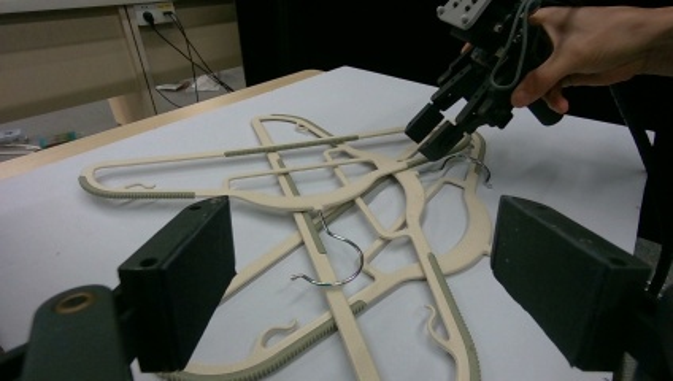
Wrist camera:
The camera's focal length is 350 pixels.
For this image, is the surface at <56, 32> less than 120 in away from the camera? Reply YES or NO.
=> YES
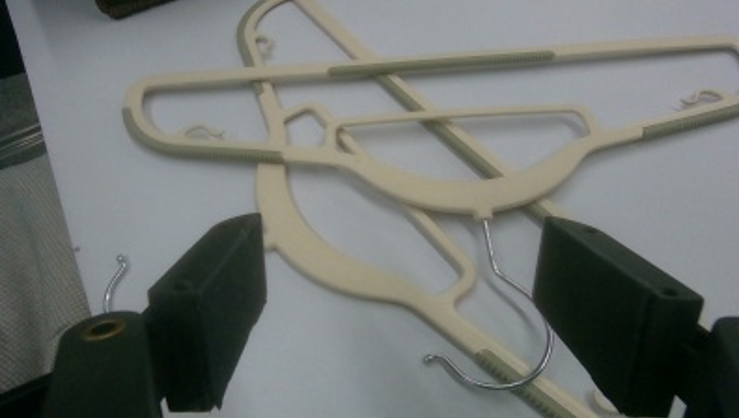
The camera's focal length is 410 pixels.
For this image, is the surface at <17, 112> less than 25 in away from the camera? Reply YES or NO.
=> NO
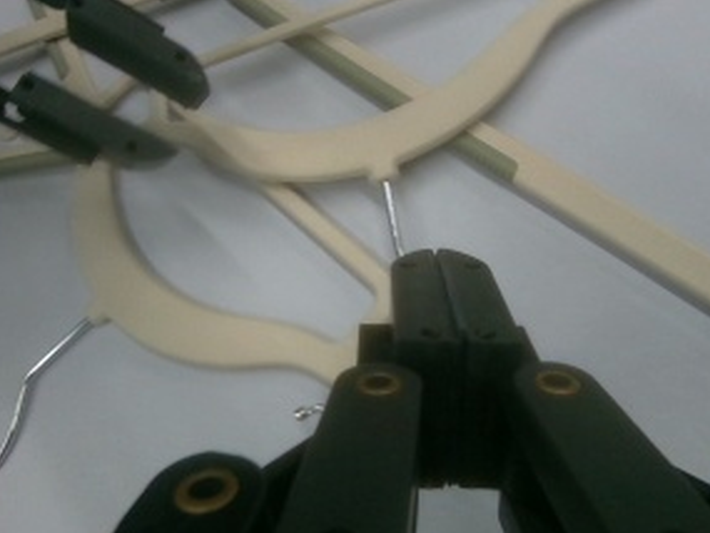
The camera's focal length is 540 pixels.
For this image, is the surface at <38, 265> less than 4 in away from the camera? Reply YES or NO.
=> NO
